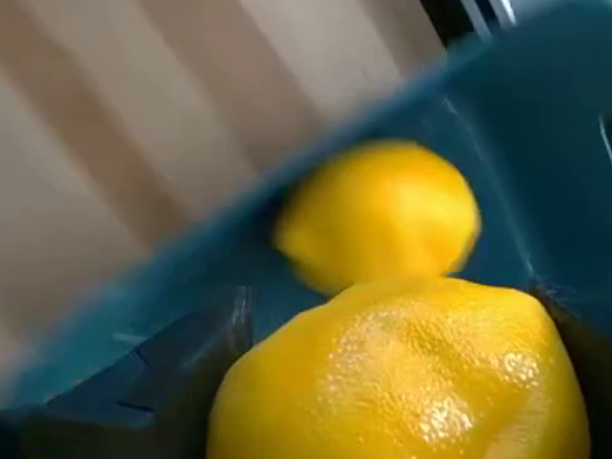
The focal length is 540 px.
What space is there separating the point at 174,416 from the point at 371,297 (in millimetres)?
31

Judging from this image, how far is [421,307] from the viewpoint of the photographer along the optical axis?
3.05 inches

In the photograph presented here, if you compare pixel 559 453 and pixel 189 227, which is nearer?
pixel 559 453

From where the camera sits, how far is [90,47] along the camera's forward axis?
0.539 ft

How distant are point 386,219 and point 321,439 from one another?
0.311 feet

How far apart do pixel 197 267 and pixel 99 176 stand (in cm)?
4.0

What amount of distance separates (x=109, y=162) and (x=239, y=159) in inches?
1.60

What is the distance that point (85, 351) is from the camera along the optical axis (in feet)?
0.527

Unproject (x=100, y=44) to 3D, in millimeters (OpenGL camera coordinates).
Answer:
(-61, 56, -165)

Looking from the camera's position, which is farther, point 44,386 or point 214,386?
point 44,386

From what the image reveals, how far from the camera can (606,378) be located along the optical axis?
0.248ft

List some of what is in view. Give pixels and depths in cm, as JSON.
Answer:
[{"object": "lemon", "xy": [401, 396], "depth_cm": 6.7}]

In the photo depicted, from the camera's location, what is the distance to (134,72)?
0.170 m

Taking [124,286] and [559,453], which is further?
[124,286]

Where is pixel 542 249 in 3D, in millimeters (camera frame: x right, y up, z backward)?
(100, -8, -221)

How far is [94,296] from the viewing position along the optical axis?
0.555ft

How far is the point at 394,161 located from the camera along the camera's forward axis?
0.519 ft

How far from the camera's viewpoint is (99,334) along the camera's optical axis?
16.2 cm
